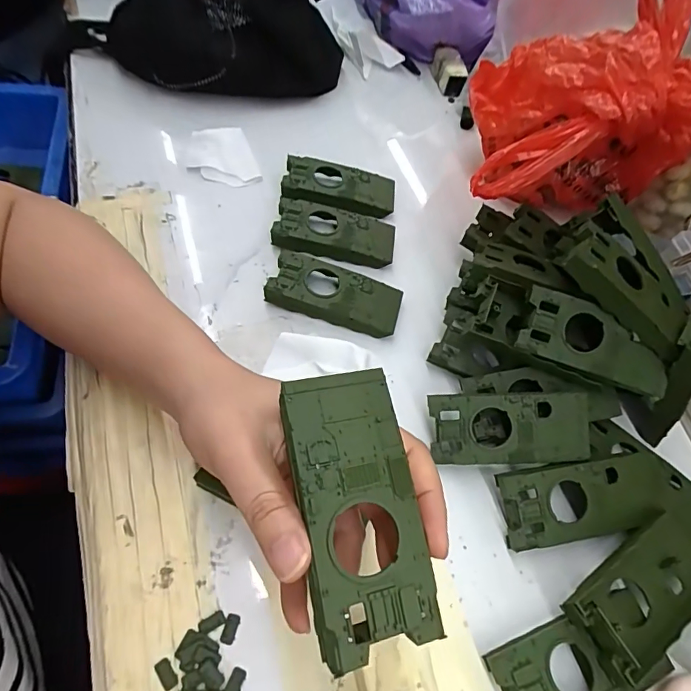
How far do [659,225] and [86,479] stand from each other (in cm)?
50.3

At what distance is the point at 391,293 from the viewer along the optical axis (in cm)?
37.9

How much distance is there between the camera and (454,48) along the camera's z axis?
564 millimetres

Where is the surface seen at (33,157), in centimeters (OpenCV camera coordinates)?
(-37.6, -22.7, 55.7)

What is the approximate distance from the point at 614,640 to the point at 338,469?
0.649 feet

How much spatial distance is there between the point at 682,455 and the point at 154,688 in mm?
383

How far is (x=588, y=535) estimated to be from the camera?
0.963 feet

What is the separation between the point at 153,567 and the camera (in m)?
0.265

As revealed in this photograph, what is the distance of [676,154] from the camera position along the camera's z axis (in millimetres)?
358

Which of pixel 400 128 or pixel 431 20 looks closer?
pixel 431 20

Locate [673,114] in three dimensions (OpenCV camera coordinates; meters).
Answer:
(0.231, -0.163, 0.326)

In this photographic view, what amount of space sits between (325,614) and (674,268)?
354 millimetres

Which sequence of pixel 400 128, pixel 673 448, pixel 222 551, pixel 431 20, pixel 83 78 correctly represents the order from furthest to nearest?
pixel 400 128 → pixel 431 20 → pixel 83 78 → pixel 673 448 → pixel 222 551

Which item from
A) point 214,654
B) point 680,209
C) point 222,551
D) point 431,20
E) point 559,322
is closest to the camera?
point 214,654

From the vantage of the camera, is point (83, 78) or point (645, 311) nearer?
point (645, 311)

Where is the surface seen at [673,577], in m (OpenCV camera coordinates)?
(0.207, 0.147, 0.291)

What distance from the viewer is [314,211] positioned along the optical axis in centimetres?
41.2

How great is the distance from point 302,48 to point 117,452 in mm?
406

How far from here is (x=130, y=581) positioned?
10.27 inches

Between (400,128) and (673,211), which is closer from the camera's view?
(673,211)

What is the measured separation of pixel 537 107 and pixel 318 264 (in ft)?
0.753

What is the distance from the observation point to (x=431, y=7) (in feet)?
1.724

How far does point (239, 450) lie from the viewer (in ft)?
0.614
